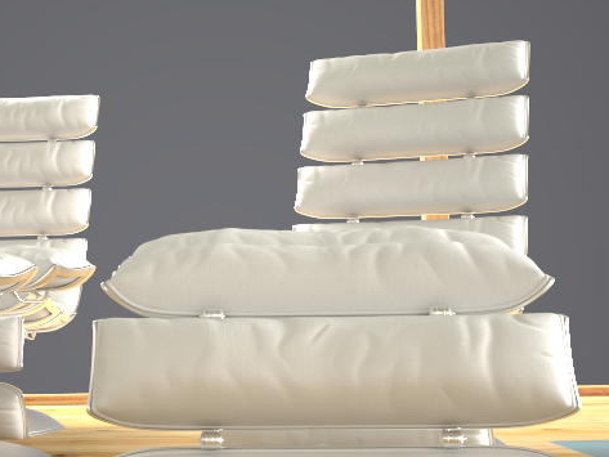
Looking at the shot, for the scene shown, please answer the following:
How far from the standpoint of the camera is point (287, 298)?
1.44 metres

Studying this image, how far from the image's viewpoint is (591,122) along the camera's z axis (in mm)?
4066

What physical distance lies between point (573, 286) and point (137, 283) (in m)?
2.82

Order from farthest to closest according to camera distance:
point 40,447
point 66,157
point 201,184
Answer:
point 201,184, point 66,157, point 40,447

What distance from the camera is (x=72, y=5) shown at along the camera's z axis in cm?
385

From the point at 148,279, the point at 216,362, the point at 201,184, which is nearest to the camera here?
the point at 216,362

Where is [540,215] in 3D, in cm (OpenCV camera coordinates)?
(81, -4, 402)

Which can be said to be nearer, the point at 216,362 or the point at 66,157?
the point at 216,362

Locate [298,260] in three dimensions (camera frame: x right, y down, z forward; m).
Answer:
(-0.01, 0.04, 1.45)

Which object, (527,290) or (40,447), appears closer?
(527,290)

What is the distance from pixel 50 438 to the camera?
2.76 metres

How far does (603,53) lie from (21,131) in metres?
2.05

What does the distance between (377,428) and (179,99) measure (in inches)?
105

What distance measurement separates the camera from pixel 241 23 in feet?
12.9

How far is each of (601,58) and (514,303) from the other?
2842 mm

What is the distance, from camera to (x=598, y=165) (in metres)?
4.06

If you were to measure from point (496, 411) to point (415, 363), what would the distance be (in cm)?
11

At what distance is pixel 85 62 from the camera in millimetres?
3846

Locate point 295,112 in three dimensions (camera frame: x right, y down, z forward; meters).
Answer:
(-0.03, -0.40, 3.93)

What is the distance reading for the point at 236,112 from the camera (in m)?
3.90

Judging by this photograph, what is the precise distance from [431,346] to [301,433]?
86 cm

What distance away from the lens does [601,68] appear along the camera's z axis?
4.08 meters

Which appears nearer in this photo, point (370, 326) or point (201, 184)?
point (370, 326)
